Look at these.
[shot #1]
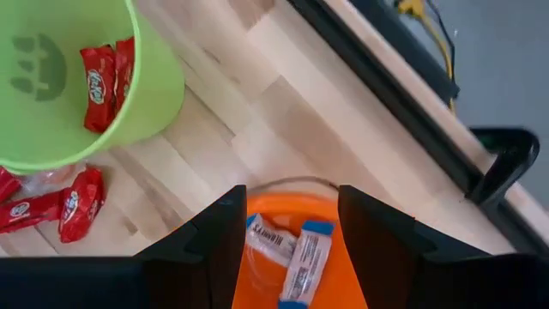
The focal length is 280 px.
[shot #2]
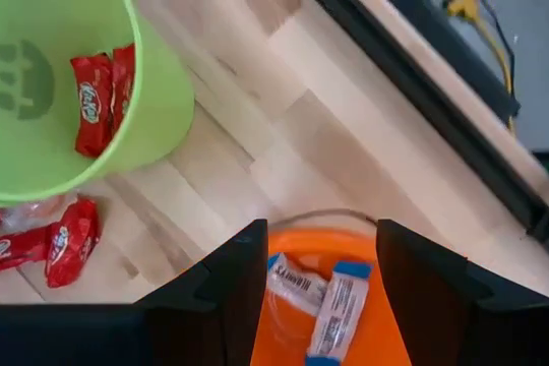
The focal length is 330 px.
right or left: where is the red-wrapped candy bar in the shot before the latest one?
Left

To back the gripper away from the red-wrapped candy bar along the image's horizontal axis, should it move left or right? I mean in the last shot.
Right

